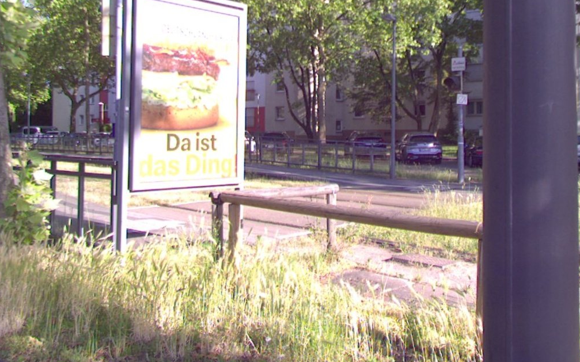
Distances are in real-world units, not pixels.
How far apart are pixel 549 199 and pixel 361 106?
117 ft

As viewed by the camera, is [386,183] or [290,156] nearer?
[386,183]

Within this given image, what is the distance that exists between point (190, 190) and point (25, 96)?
8062 cm

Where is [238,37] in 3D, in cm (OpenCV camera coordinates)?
(-55, -151, 615)

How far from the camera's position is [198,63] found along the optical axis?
19.2ft

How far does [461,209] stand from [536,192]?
3792mm

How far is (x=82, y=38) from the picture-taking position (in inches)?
1391

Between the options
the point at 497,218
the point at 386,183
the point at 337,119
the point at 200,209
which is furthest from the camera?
the point at 337,119

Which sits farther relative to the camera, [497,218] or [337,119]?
[337,119]

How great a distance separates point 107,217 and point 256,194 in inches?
193

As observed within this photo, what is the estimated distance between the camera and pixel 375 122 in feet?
153

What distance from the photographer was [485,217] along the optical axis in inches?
337

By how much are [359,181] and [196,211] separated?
6842 mm

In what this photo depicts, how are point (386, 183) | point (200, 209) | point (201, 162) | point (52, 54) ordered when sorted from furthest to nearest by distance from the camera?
point (52, 54) > point (386, 183) > point (200, 209) > point (201, 162)

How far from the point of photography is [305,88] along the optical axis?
1993 inches

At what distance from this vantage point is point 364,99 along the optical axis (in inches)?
1761

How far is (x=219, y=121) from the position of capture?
19.7 ft

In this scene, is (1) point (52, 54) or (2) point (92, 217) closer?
(2) point (92, 217)

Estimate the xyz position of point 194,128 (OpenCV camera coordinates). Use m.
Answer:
(-0.97, -0.53, 5.88)

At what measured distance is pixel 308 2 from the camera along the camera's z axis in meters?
25.0

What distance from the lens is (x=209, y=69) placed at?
5.96 metres

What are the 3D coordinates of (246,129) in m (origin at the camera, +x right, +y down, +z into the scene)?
(-0.48, -0.57, 6.47)

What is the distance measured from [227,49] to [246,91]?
51cm
